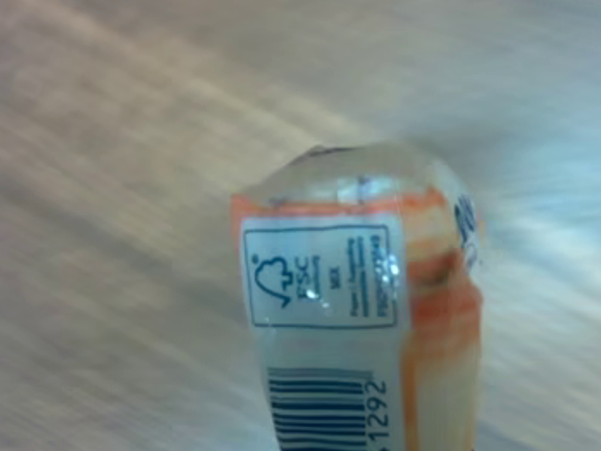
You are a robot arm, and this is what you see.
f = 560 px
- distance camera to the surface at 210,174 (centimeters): 20.5
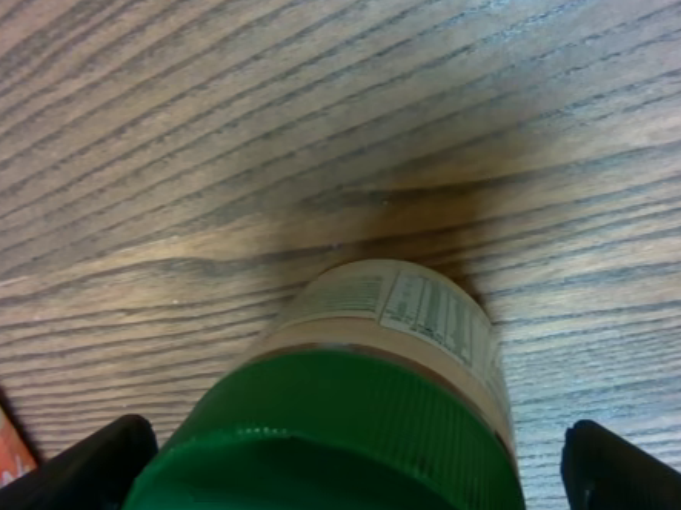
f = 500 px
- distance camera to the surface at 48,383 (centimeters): 18.4
